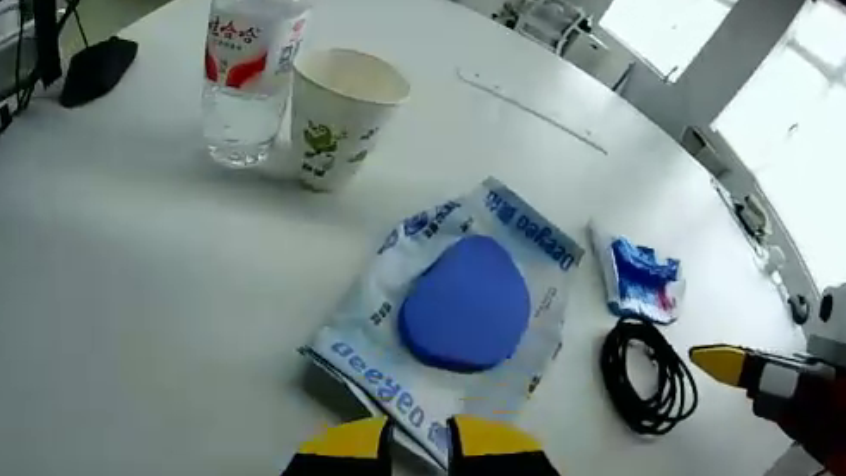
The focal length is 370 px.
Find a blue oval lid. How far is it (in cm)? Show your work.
Location: (462, 300)
Edge pixels: (427, 269), (512, 355)
Size in the image = sqrt((512 - 427)^2 + (355 - 269)^2) = 121 px
Physical size: about 7.4 cm
Distance = focal length * physical size / size in the image = 370 * 7.4 / 121 = 22.6 cm
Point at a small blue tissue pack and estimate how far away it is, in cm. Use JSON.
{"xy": [640, 276], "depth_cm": 32.7}
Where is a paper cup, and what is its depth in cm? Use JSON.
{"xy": [342, 116], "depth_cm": 18.6}
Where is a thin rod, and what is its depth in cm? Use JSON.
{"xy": [531, 107], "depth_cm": 50.6}
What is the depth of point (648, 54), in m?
2.74
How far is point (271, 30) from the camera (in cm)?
14.7
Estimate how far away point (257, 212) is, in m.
0.21
